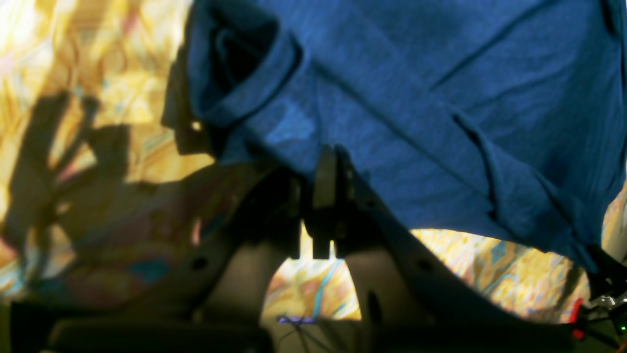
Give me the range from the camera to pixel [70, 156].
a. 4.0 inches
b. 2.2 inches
a.
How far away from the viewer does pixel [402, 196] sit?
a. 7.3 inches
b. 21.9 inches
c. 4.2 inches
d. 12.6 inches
a.
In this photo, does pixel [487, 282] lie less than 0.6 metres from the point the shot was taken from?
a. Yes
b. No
a.
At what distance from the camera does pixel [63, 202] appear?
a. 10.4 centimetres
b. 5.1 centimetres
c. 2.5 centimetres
a.
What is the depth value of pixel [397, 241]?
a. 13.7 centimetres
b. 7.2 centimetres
b.
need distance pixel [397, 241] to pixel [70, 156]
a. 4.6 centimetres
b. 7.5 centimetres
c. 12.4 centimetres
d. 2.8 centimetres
c.
